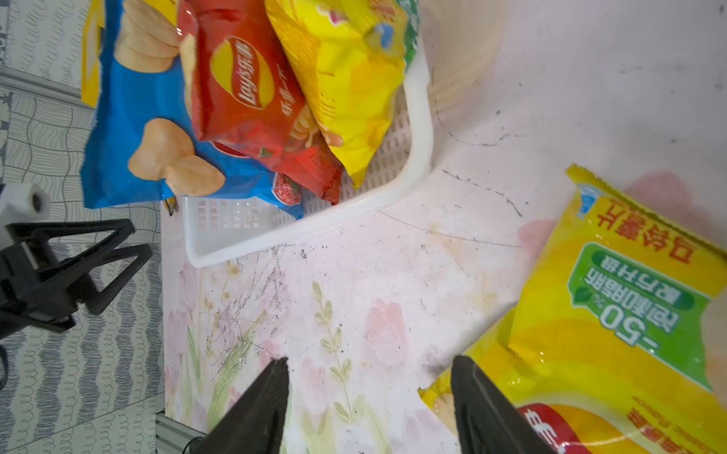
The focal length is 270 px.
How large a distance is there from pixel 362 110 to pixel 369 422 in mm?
300

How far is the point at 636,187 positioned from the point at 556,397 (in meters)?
0.14

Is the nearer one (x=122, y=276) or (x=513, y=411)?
(x=513, y=411)

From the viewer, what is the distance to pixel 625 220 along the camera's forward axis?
0.436 ft

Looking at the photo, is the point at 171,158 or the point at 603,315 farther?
the point at 171,158

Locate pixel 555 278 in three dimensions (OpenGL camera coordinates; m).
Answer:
(0.118, -0.029, -0.162)

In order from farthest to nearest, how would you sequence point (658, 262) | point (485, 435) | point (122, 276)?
1. point (122, 276)
2. point (658, 262)
3. point (485, 435)

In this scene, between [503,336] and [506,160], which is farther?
[506,160]

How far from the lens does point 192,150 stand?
0.22 m

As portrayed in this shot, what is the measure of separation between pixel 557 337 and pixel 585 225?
6.3 cm

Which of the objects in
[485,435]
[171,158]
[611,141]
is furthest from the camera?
[171,158]

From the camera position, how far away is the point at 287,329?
389mm

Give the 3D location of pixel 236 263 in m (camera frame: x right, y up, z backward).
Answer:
(-0.227, -0.060, -0.481)

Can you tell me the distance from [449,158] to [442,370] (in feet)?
0.62

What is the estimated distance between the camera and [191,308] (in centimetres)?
57.7

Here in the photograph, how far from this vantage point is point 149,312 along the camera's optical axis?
0.69m

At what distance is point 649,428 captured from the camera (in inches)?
4.66

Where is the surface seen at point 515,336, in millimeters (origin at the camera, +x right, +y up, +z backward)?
(104, -70, -183)

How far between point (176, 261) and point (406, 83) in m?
0.69

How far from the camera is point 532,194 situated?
21.4 centimetres

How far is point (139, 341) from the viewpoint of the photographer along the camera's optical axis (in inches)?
26.21

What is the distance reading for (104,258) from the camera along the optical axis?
301mm

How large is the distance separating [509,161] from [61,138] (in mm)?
934
